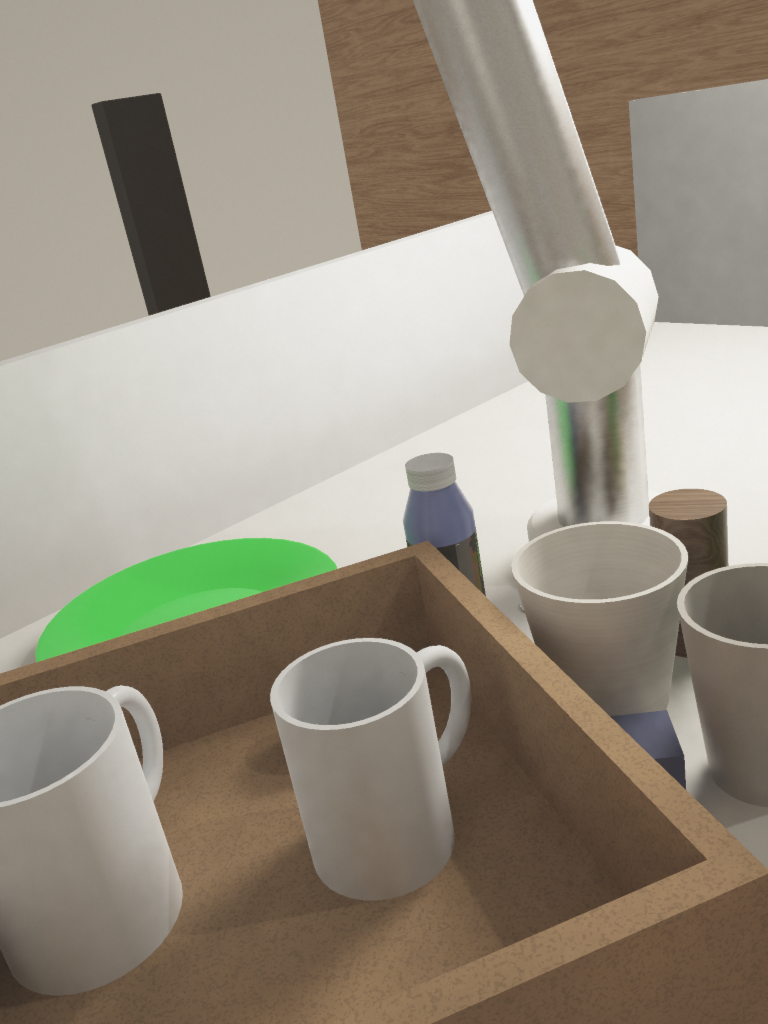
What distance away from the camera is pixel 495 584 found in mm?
654

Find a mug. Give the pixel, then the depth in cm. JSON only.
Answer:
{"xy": [371, 763], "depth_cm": 37.8}

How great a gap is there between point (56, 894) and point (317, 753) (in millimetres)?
117

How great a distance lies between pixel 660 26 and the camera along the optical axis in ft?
11.308

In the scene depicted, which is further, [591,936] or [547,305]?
[547,305]

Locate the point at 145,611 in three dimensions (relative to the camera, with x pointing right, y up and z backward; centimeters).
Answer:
(-18.0, -7.5, -69.8)

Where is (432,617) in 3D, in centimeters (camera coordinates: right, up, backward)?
(2.9, -6.3, -55.0)

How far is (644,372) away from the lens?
3.403 feet

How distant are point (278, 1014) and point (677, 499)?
1.091 feet

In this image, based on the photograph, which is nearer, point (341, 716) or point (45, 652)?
point (341, 716)

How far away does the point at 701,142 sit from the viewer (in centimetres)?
108.8

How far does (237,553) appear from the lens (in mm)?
734

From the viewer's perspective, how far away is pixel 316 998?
0.367 meters

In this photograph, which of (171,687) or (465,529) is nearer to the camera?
(171,687)

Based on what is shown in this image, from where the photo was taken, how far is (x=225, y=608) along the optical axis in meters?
0.527

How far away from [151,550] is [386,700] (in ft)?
1.635

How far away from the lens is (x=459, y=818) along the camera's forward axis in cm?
44.4

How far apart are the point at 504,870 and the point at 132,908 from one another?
0.161 meters
